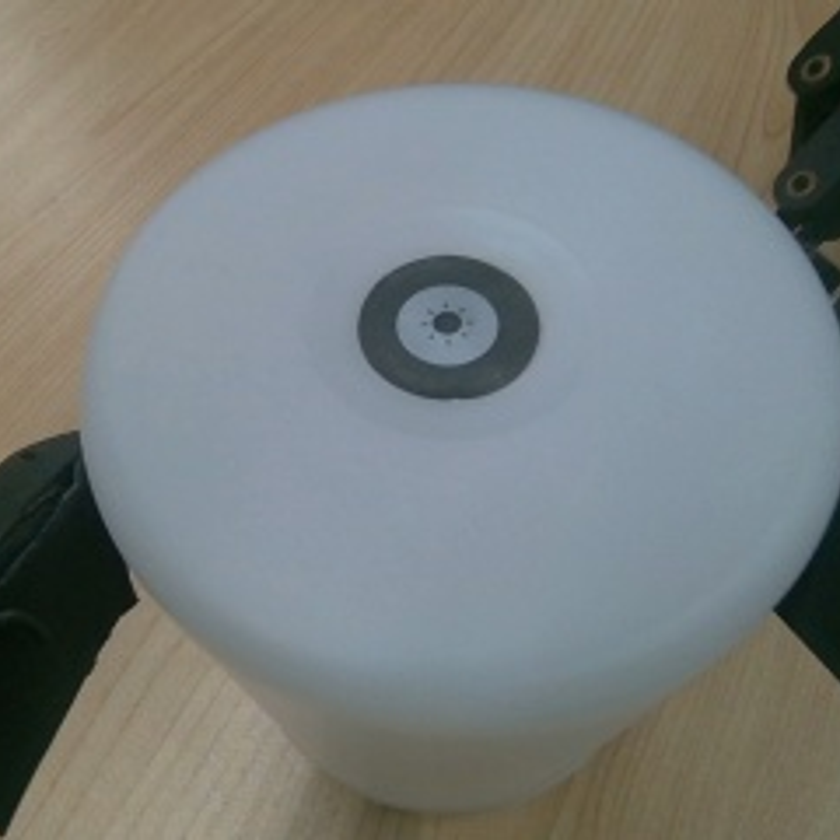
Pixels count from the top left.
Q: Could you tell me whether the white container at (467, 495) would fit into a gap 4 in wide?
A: Yes
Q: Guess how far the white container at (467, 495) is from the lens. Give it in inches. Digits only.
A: 2.6
